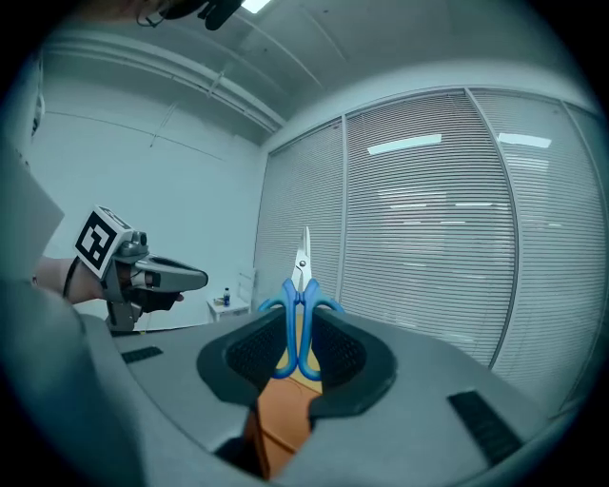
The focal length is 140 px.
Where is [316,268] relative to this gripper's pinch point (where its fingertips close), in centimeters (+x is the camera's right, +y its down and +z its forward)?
(10.9, 17.2, 102.8)

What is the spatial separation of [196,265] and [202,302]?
47.3cm

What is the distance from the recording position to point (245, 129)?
1.795 metres

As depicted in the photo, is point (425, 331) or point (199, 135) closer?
point (425, 331)

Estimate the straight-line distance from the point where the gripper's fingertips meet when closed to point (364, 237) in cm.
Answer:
91.0

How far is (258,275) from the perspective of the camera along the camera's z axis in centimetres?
163.5

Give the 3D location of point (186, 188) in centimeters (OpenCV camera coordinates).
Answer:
(-133.7, -59.0, 131.6)

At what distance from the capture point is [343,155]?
3.471 feet

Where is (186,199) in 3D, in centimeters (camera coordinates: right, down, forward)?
(-132.8, -46.8, 132.7)

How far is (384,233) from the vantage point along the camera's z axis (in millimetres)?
833

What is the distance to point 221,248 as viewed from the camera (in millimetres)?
1676

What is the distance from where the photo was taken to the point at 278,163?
1.652m

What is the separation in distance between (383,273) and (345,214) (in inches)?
18.67

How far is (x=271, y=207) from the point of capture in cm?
160.9

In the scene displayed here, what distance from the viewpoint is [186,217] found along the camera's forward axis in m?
1.352

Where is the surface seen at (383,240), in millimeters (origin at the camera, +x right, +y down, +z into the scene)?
(503, -3, 833)

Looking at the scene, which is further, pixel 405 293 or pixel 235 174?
pixel 235 174

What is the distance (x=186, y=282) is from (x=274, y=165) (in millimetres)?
1863

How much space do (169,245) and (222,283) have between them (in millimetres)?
787

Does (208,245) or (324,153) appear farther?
(208,245)

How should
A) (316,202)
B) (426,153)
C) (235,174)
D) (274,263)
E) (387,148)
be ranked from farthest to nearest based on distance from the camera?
1. (235,174)
2. (274,263)
3. (316,202)
4. (387,148)
5. (426,153)

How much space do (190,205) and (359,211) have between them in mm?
1739

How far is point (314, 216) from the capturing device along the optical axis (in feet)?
3.972

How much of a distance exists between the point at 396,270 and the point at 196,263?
76.08 inches

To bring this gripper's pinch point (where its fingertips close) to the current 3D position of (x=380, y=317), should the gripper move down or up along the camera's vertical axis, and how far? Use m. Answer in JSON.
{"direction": "down", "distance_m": 0.429}

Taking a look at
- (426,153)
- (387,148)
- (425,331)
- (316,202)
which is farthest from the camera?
(316,202)

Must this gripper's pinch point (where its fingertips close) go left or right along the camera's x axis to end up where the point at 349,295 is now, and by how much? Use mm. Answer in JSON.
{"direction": "right", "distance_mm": 323}
